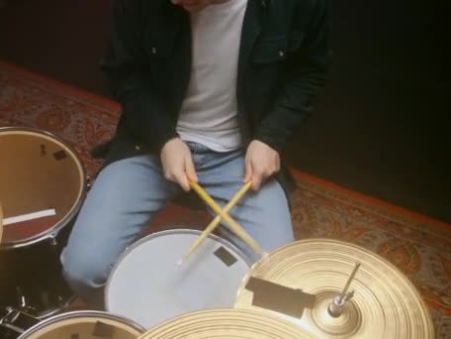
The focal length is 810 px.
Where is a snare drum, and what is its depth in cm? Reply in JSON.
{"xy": [172, 279], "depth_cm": 192.1}
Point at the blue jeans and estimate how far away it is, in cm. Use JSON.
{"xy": [147, 196], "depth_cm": 209.8}
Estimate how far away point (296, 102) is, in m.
2.077
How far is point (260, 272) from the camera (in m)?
1.618
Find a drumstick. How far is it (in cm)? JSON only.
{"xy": [218, 219], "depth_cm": 192.3}
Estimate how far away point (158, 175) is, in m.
2.134
